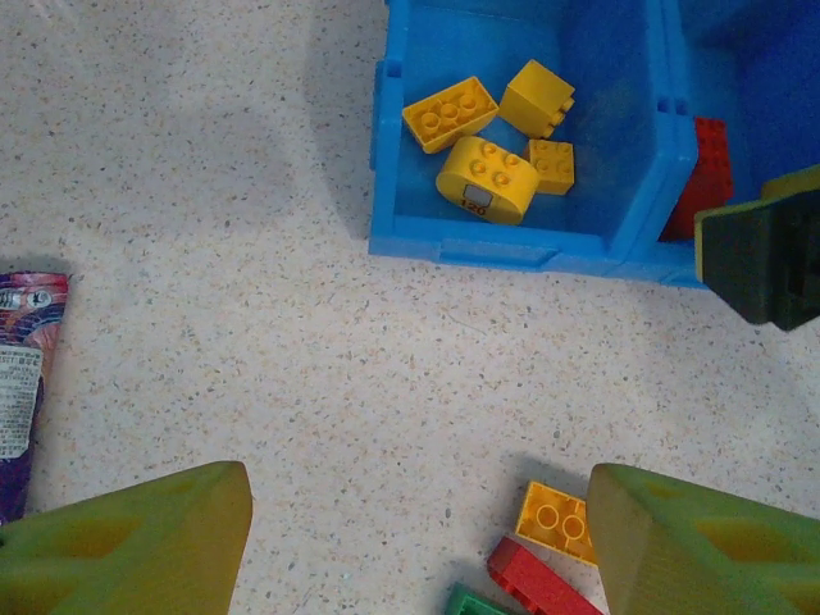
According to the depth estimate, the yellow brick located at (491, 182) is 32 cm from the camera.
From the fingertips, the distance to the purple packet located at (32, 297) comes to 30 cm.
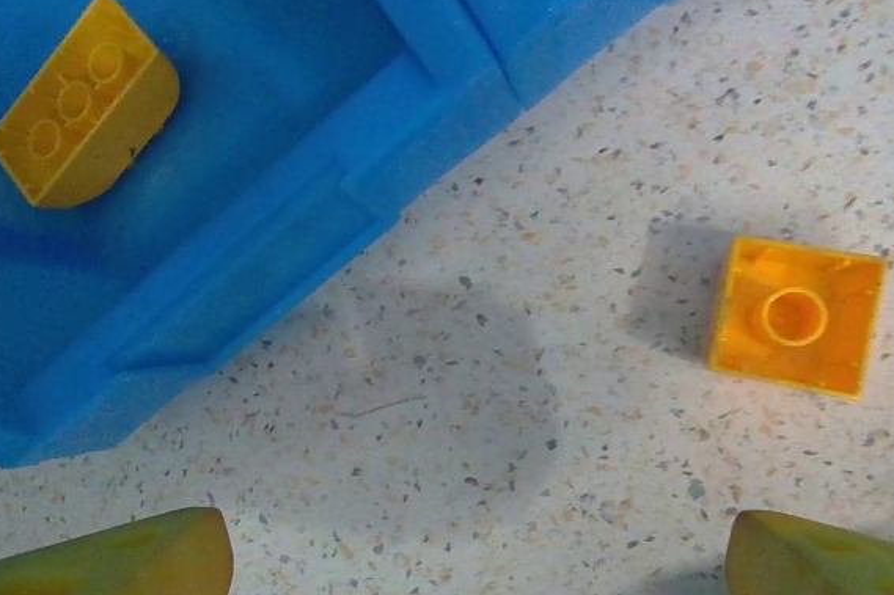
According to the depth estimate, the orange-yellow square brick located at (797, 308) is 14 cm from the camera.
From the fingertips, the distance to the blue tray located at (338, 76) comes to 15 cm.
